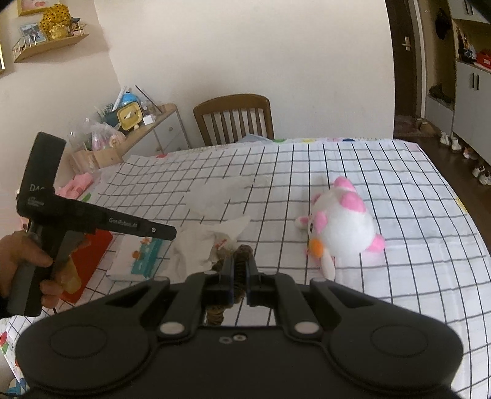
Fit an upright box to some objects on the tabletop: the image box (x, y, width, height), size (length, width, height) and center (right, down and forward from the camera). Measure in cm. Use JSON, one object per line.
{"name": "white pink plush toy", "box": [296, 176, 89, 104], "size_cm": [11.2, 10.1, 9.5], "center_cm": [11.8, 2.6, 28.4]}

